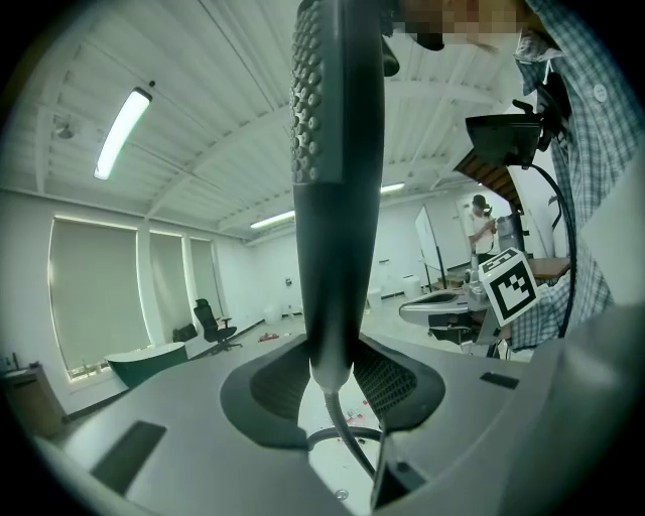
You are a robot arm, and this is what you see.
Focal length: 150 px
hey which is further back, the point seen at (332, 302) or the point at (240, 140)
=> The point at (240, 140).
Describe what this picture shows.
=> A wide-angle view from a gripper shows a large white room with covered windows, a black office chair, someone in a plaid shirt close by on the right, and another person in the background.
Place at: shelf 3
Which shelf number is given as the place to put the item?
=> The item should go on shelf 3.
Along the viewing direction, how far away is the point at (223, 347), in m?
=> 2.47 m.
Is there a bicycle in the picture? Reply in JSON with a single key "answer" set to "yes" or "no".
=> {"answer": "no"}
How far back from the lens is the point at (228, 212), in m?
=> 3.07 m.
